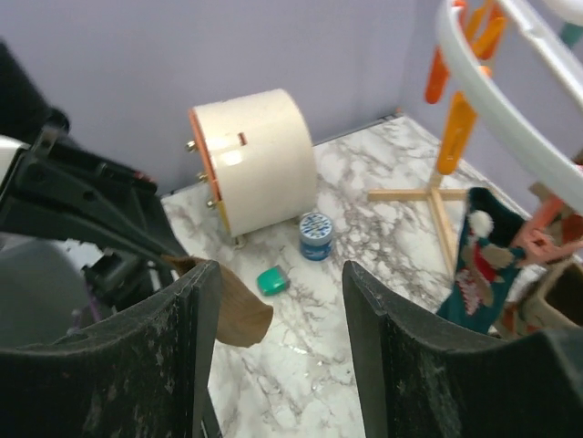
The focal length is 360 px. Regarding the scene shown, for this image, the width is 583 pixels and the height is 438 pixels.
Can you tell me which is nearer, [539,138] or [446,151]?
[539,138]

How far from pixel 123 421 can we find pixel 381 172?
83.0 centimetres

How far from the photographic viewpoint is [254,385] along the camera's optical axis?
21.97 inches

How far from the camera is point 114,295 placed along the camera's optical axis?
531 millimetres

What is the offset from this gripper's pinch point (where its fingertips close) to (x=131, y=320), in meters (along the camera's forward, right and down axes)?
(-0.065, -0.033, 0.004)

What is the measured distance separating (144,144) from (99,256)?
0.988 feet

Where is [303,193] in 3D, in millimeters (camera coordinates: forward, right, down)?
(626, 17, -48)

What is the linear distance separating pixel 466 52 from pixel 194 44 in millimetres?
583

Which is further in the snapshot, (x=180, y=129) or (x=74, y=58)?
(x=180, y=129)

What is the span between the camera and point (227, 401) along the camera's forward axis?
0.545m

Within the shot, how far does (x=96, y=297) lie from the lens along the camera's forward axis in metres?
0.544

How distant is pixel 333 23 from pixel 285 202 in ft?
1.397

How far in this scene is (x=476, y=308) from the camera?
271 mm

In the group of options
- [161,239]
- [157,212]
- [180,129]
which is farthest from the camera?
[180,129]

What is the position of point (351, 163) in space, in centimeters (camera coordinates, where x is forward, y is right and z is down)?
(86.8, 13.8, -14.0)

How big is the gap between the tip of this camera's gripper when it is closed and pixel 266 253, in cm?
56.8

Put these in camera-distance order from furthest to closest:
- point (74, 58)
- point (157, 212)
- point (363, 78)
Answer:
point (363, 78)
point (74, 58)
point (157, 212)

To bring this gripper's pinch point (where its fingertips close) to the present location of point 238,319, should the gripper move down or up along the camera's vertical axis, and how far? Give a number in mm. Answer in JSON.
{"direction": "down", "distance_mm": 58}

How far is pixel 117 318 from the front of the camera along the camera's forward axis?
0.281 feet

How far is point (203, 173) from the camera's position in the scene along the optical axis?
2.152ft

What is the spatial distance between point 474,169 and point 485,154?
49 mm

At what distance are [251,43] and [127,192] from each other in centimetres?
53.7

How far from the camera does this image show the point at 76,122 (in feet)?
2.163

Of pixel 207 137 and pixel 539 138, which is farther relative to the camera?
pixel 207 137

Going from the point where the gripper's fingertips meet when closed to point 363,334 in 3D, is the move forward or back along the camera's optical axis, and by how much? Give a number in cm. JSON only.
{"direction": "back", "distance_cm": 4.7}

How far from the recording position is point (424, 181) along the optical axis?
824 mm

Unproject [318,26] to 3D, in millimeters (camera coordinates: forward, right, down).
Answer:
(748, 51, -412)
